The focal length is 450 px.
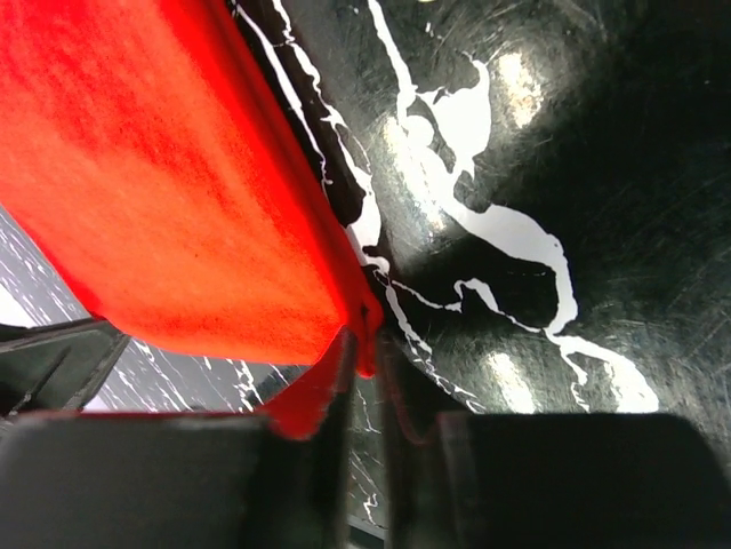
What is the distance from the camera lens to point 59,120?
0.550 ft

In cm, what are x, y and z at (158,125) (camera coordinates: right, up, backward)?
(-6.5, 4.7, -13.7)

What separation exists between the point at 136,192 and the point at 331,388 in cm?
12.5

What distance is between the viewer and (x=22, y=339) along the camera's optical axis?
0.271 meters

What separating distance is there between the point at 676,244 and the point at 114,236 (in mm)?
214

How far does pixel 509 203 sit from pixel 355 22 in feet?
0.166

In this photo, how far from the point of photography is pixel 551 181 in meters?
0.089

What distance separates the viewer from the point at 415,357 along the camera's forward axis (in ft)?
0.487

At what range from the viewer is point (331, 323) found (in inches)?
5.90

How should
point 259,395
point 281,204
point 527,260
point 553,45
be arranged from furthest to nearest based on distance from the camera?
point 259,395, point 281,204, point 527,260, point 553,45

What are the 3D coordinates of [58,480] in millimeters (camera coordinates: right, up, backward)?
(-22, -14, -31)

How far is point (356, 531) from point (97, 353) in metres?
0.207

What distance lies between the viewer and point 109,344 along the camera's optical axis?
281 mm

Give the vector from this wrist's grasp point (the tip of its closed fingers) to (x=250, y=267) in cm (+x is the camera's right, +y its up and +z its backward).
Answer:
(-4.0, 2.4, -0.6)

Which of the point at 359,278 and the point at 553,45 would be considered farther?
the point at 359,278

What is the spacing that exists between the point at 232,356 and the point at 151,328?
72mm

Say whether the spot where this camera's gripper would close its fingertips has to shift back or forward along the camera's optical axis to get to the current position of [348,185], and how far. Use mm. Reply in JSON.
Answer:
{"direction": "back", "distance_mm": 27}

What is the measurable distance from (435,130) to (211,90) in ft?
0.197

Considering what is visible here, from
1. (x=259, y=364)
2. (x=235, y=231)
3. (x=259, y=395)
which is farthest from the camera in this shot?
(x=259, y=395)

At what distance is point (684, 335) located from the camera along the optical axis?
9.0 centimetres

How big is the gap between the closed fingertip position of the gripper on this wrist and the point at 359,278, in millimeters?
23

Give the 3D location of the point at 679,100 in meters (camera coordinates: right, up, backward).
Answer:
(0.049, 0.028, -0.070)

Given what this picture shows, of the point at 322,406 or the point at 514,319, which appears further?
the point at 514,319

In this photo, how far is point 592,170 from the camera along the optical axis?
0.273 ft

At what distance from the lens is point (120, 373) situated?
18.06 inches

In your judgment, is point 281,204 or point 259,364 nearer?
point 281,204

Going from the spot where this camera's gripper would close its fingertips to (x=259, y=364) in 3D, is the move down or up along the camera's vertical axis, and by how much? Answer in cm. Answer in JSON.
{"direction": "down", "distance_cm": 2.4}
